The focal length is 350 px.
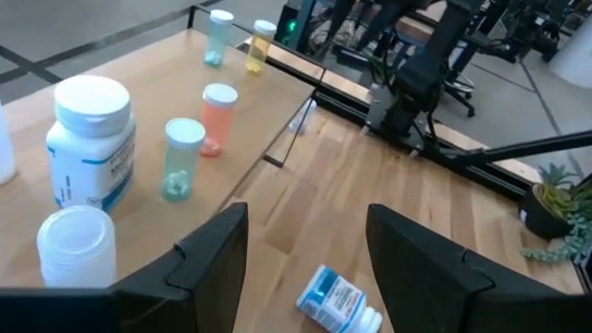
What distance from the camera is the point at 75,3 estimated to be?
2401 millimetres

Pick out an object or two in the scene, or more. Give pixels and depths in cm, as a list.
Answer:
- yellowish vial [263,44]: 42.5 cm
- blue-green vial [220,35]: 40.9 cm
- broad white blue-labelled bottle [93,140]: 19.5 cm
- green vial [183,157]: 23.5 cm
- pink-red vial [217,119]: 28.6 cm

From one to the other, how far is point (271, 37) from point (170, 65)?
124 millimetres

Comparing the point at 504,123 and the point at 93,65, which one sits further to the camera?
the point at 504,123

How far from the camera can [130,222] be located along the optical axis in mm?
238

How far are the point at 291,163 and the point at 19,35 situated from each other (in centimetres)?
222.2

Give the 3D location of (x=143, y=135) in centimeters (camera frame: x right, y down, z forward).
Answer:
(-13.4, -2.7, 30.2)

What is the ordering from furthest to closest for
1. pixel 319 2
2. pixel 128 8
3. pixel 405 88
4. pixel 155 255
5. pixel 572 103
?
pixel 572 103, pixel 128 8, pixel 319 2, pixel 405 88, pixel 155 255

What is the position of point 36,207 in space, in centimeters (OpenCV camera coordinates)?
(-17.0, 2.7, 22.2)

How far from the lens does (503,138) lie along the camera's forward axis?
9.201ft

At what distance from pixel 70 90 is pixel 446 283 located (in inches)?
8.30

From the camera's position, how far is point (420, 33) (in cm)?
149.4

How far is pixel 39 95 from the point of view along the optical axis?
296 mm

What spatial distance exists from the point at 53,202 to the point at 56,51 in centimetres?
220.7

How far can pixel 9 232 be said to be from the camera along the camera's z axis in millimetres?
205

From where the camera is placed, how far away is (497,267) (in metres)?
0.069

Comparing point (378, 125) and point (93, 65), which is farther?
point (93, 65)

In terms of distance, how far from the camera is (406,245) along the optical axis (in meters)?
0.081
